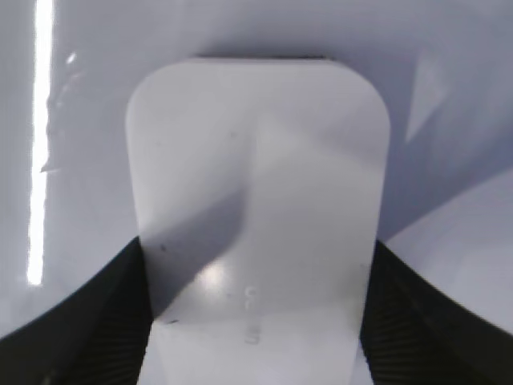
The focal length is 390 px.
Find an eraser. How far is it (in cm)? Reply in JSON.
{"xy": [257, 184], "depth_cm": 10.3}
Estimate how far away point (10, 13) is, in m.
0.118
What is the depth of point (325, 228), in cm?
10.6
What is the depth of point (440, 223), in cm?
13.9
